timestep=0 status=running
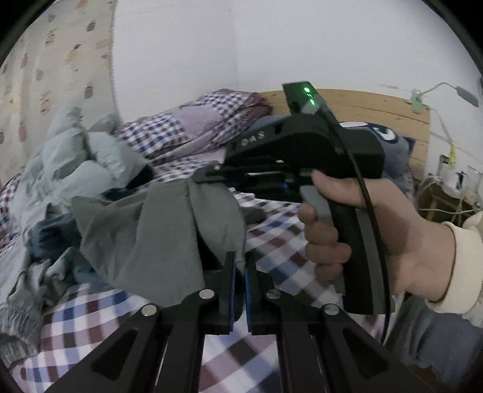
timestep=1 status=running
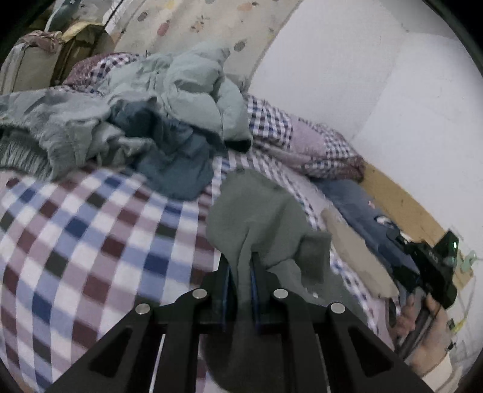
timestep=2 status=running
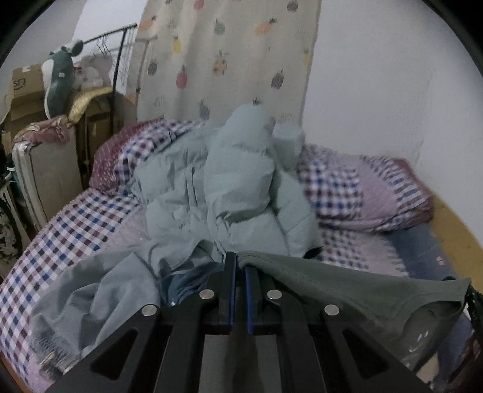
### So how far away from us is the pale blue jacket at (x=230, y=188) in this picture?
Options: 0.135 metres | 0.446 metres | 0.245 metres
0.446 metres

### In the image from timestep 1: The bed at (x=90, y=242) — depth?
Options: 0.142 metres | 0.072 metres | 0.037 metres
0.142 metres

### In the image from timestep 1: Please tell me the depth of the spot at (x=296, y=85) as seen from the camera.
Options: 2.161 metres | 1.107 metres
1.107 metres

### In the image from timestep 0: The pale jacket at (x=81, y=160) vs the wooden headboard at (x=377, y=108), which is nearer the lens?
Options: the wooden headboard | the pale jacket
the pale jacket

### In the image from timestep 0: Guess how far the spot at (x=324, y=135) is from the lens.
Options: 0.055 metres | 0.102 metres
0.102 metres

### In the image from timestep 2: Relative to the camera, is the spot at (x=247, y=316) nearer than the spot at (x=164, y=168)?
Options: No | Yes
Yes

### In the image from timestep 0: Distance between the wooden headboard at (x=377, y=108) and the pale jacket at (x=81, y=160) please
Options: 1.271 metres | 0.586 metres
1.271 metres

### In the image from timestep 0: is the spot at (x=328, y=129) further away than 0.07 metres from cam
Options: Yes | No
Yes

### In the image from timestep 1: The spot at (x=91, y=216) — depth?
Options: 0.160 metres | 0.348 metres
0.160 metres

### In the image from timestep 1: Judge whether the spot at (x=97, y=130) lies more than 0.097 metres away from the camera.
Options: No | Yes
Yes

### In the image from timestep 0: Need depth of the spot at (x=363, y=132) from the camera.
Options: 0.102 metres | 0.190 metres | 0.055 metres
0.102 metres

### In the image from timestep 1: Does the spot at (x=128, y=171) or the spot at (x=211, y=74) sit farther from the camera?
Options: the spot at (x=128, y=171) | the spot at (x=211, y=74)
the spot at (x=211, y=74)

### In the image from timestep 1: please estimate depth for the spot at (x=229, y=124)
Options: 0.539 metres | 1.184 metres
0.539 metres

